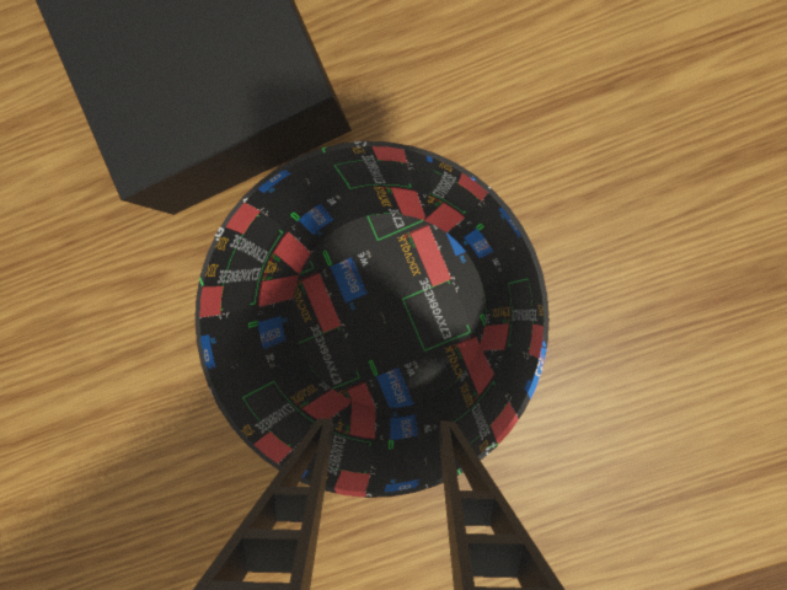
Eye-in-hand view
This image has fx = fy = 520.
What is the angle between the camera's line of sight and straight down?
About 5°.
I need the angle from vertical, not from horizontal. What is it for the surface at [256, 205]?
About 3°.
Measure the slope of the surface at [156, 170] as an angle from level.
About 0°.
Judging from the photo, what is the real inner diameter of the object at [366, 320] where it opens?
About 12.9 centimetres.
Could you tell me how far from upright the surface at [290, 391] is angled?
About 12°.
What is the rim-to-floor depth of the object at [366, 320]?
About 8.0 centimetres.
